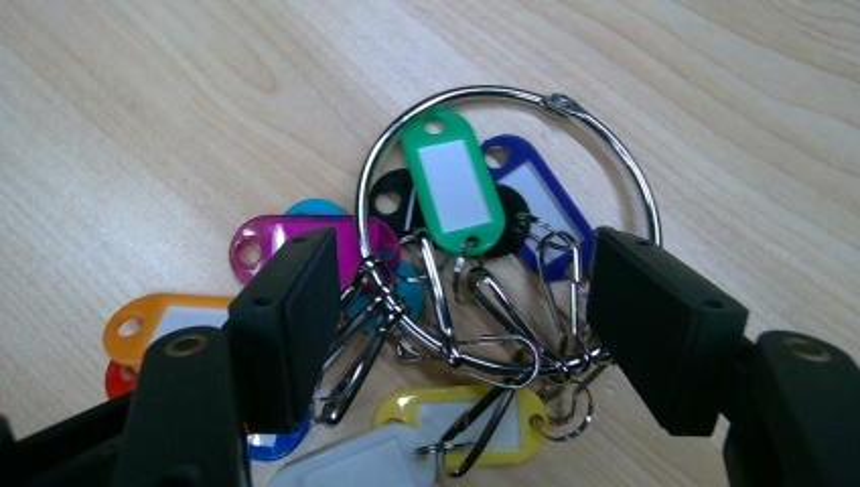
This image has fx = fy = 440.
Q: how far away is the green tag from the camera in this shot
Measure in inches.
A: ~4.9 inches.
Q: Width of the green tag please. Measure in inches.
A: ~0.8 inches.
